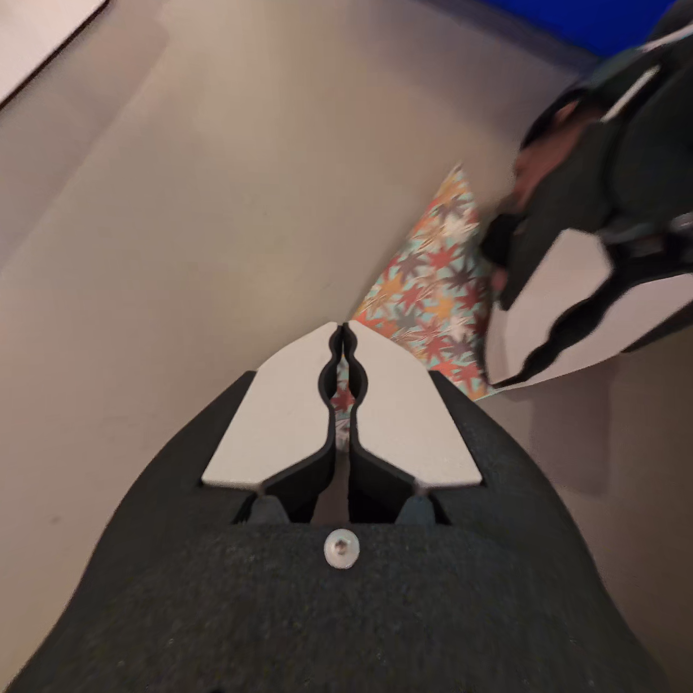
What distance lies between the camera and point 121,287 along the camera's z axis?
0.169m

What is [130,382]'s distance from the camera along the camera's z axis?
6.28 inches

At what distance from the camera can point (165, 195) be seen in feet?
0.602

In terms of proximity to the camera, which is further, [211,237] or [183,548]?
[211,237]

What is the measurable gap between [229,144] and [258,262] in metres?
0.088

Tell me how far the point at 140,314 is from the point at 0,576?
0.138 metres

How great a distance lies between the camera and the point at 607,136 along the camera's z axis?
95mm

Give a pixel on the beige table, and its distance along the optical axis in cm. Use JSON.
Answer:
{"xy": [232, 210], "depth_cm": 18.6}

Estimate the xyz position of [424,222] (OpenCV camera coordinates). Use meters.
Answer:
(0.048, -0.077, 0.179)

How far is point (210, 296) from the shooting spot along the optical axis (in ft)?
0.570

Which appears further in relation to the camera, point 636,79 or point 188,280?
point 188,280

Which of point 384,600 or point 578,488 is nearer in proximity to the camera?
point 384,600

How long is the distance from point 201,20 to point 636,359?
388 millimetres

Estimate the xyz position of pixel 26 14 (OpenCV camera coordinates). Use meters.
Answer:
(-0.214, -0.223, 0.195)

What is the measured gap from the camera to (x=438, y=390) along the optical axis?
0.087 metres

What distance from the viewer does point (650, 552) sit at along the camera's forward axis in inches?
6.63

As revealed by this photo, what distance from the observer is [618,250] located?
0.130m

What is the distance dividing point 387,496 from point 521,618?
0.032 metres
